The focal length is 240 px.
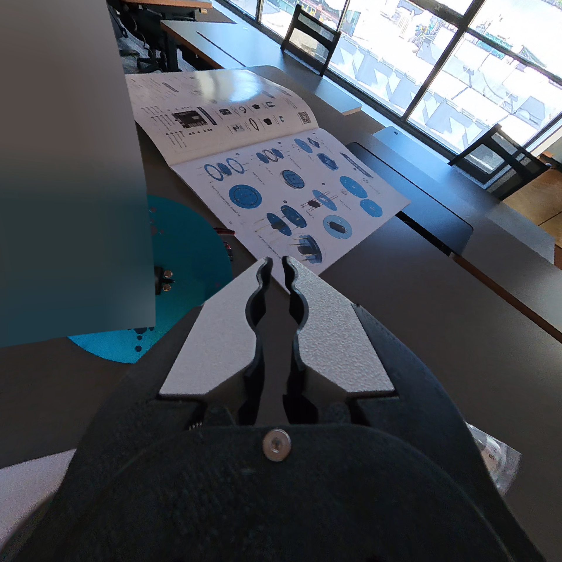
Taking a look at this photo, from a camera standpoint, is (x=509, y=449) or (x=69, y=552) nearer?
(x=69, y=552)

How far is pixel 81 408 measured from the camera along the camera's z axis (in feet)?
0.483

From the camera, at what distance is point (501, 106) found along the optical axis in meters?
2.309

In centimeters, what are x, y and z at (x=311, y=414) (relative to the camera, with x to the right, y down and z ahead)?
(2.3, 10.2, 17.9)

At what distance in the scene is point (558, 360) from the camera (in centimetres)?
28.3

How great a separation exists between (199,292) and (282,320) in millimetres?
78

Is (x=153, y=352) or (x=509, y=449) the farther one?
(x=509, y=449)

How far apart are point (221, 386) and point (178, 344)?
0.078 ft

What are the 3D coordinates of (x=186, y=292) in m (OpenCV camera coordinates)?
(-0.070, 0.009, 0.175)

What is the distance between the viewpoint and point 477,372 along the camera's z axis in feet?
0.799

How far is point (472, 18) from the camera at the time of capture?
210.8 centimetres

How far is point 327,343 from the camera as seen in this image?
79 millimetres

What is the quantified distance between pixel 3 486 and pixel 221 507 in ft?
0.528

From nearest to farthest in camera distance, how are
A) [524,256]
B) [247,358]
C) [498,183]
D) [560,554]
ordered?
[247,358]
[560,554]
[524,256]
[498,183]

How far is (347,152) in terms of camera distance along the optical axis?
0.402 meters

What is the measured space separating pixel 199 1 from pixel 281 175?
8.798ft

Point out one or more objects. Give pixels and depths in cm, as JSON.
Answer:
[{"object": "large blue disc", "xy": [188, 258], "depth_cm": 17.5}]

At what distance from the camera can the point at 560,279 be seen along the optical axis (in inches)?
14.99
